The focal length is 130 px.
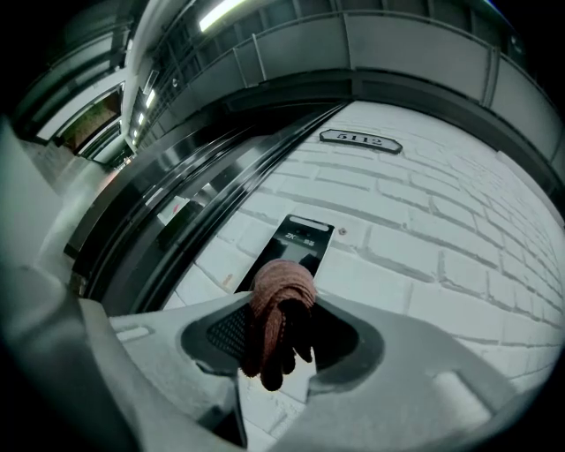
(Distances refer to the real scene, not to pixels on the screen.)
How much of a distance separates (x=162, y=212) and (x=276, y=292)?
1042mm

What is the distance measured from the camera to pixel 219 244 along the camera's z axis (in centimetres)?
21.7

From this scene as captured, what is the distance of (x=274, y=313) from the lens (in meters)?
0.074

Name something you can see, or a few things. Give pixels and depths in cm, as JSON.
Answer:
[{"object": "small dark oval number plate", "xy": [364, 142], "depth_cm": 32.8}, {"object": "cloth", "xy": [281, 300], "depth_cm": 7.4}]

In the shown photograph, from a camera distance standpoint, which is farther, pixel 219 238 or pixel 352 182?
pixel 352 182

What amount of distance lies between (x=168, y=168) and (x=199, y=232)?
1.956 metres

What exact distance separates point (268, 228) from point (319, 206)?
0.094 meters

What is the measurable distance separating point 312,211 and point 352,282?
4.96 inches

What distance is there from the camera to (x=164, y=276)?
16.8 centimetres

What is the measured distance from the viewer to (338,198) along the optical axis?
228 millimetres

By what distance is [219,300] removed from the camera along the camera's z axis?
0.081 metres

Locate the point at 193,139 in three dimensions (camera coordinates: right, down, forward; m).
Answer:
(-1.328, -1.271, 1.534)

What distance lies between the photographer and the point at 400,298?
117 mm

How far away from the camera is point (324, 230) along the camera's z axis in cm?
16.5

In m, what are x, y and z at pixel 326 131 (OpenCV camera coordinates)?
(0.151, -0.340, 0.410)

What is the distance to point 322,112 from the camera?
1.758 ft

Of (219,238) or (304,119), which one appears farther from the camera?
(304,119)
